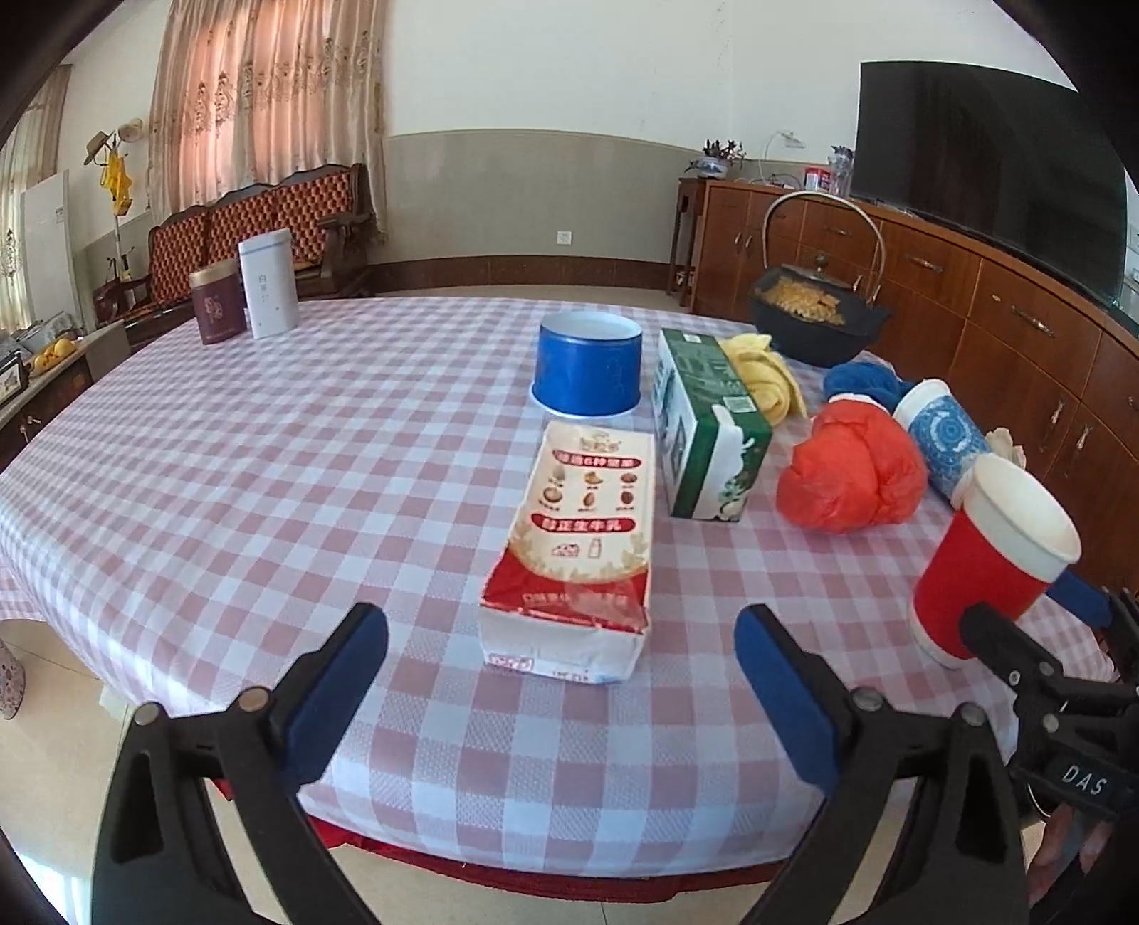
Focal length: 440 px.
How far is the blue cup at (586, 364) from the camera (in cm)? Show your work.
Actual span ~ 6.8 cm
Endpoints: (536, 363), (640, 366)
Apparent span = sqrt((640 - 536)**2 + (366 - 363)**2) = 104 px
Distance from the camera = focal length * actual span / apparent span = 440 * 6.8 / 104 = 28.8 cm
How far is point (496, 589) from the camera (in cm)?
12.6
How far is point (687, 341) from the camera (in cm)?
25.5
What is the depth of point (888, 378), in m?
0.295
